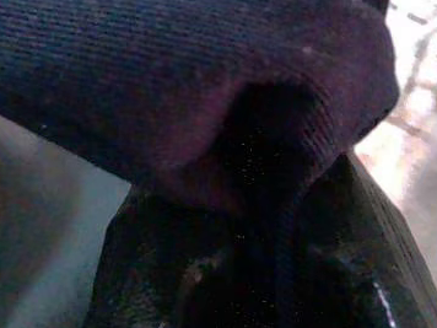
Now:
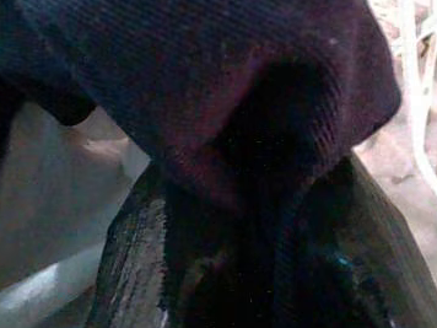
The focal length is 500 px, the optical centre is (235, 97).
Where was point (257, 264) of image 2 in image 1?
on the gripper
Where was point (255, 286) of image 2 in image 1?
on the gripper
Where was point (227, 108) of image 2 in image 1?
on the gripper
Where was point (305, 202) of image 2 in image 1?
on the gripper
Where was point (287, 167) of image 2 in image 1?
on the gripper
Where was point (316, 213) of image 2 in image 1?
on the gripper
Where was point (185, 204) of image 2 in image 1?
on the gripper
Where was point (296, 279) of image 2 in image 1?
on the gripper
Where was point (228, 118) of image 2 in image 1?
on the gripper
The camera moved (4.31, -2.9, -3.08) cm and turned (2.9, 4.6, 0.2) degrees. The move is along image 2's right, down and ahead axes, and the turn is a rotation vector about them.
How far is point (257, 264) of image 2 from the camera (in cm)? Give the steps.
In image 1: it moves with the camera, so can't triangulate
Depth ≈ 6.3 cm
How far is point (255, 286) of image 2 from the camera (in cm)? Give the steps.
In image 1: it moves with the camera, so can't triangulate
Depth ≈ 6.3 cm
